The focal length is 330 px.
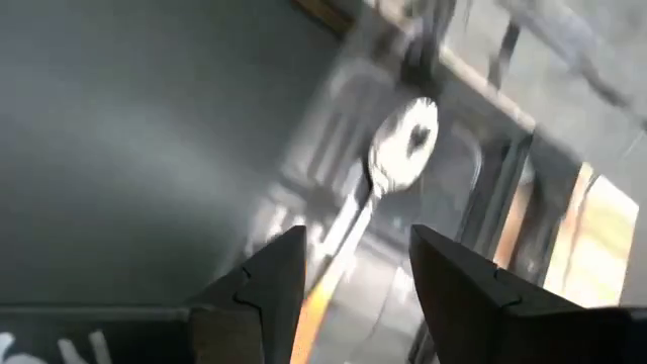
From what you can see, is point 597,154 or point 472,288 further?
point 597,154

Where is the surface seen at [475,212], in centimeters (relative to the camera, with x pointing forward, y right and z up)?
(26.5, 12.0, -2.4)

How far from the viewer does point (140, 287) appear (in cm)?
19.4

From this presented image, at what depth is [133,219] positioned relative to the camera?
200 millimetres

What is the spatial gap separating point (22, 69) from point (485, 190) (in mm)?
332

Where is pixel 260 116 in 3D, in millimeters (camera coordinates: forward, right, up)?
(237, -48, 48)

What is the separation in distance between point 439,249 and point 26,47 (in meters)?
0.262

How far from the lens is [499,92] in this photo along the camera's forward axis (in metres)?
0.305

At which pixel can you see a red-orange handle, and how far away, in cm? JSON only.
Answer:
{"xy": [312, 317], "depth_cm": 21.4}

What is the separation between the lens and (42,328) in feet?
0.118

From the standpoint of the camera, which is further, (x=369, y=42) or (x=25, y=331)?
(x=369, y=42)

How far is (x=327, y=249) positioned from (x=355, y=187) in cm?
4.9

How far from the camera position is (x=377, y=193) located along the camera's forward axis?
0.242 m

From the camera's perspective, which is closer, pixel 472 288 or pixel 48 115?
pixel 472 288

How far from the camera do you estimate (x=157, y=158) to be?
21.0cm

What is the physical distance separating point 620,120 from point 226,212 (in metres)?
0.427

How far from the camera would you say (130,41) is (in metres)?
0.219

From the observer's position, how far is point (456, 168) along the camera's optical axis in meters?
0.269
